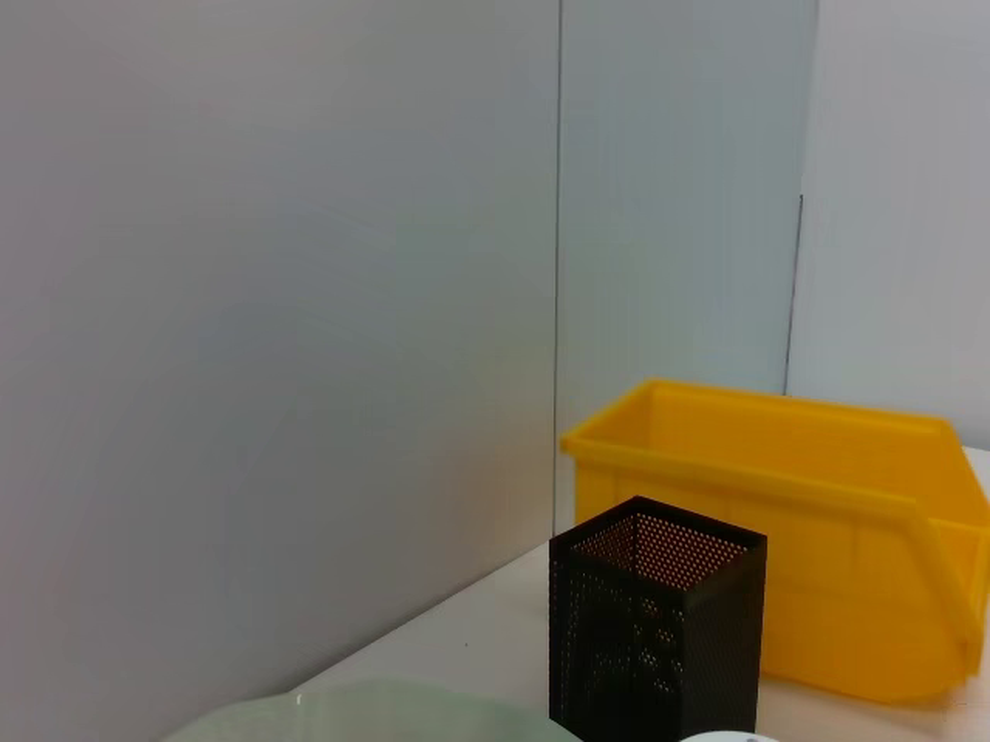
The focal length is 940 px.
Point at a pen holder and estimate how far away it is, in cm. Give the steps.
Location: (658, 640)
Opposite edges: (549, 619), (763, 619)
Size in pixels = 763 − 549 = 214 px
True size ≈ 9.7 cm
Distance from the camera = focal length × true size / size in pixels = 940 × 9.7 / 214 = 42.6 cm
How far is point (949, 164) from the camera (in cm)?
84.6
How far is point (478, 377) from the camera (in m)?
0.59
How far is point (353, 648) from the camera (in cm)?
54.1
